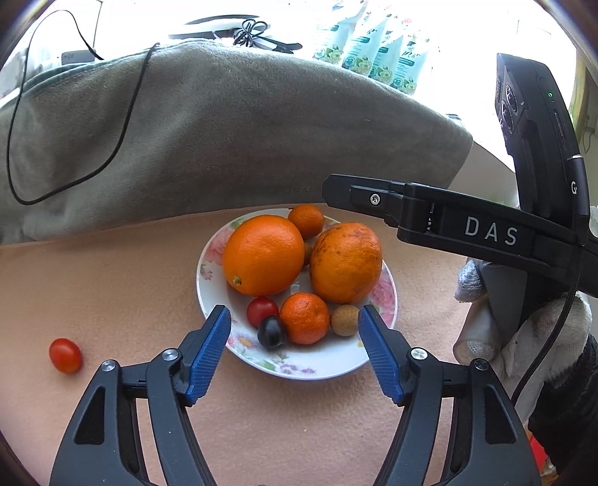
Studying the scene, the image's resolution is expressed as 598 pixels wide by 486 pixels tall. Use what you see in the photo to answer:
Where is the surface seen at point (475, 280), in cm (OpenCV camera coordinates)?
(9.4, 1.7, 9.1)

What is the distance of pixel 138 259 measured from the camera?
193 mm

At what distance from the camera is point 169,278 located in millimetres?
190

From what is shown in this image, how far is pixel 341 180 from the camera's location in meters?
0.12

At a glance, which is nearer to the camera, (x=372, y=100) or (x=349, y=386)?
(x=349, y=386)

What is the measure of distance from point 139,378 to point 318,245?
16.4 cm

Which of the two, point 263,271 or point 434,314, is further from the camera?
point 434,314

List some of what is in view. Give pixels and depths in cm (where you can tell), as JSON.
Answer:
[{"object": "dark grape", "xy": [271, 332], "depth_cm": 14.7}, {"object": "black cable", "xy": [128, 115]}, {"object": "brown longan", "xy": [344, 319], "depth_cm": 16.8}, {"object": "floral white plate", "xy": [299, 365], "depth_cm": 14.5}, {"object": "cherry tomato", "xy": [261, 310], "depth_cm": 16.7}, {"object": "grey blanket-covered bolster", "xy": [232, 138], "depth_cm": 18.1}]

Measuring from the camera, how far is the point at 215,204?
236 millimetres

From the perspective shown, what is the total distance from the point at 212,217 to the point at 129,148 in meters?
0.12

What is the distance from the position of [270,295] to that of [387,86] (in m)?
0.26

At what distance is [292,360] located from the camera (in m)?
0.15

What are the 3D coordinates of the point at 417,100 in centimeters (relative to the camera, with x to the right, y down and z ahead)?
(16.6, -20.1, 23.1)

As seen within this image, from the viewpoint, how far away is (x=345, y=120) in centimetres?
21.5

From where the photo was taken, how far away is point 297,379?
0.430ft

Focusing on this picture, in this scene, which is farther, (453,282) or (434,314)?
(453,282)

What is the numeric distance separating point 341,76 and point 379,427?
317 millimetres

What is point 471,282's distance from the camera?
93mm
